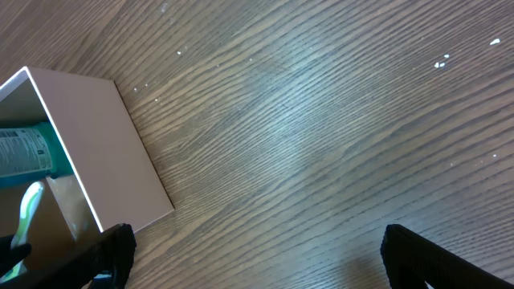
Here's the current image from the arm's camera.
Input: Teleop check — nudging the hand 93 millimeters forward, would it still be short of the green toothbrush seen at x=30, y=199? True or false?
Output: true
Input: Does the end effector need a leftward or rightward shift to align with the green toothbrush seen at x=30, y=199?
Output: left
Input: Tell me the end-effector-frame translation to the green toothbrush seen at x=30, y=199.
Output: 209 millimeters to the left, 76 millimeters down and 124 millimeters forward
